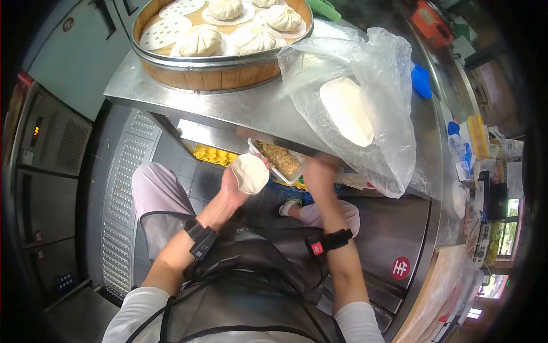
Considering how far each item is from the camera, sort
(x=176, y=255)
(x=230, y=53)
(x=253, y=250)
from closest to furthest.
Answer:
(x=230, y=53), (x=176, y=255), (x=253, y=250)

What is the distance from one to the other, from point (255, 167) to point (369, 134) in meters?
0.281

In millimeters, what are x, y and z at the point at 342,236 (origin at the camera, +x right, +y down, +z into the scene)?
(155, 142, 328)

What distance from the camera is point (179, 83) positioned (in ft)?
0.608

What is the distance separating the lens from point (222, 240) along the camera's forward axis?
0.454 metres

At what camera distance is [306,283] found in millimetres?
402

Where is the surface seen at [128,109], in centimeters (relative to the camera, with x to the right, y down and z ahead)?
(-93.7, -39.0, 83.6)

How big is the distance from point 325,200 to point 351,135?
161mm

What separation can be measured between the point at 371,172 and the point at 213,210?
1.047 feet

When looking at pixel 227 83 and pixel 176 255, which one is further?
pixel 176 255

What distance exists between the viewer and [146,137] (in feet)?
2.826

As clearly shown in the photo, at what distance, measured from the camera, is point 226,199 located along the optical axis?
376mm

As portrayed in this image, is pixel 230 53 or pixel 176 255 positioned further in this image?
pixel 176 255

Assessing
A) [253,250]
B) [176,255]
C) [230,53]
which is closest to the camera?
[230,53]

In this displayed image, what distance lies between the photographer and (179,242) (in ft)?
0.985

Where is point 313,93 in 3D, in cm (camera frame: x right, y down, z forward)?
(6.7, -11.2, 24.1)

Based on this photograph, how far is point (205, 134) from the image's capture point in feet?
1.721

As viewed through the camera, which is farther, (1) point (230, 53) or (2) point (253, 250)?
(2) point (253, 250)

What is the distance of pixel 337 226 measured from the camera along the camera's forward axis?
0.337m

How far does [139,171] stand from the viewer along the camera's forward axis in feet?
1.362

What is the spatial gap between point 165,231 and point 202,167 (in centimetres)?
57.8

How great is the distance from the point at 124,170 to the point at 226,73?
1049 mm

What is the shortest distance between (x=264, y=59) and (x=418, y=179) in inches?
15.16
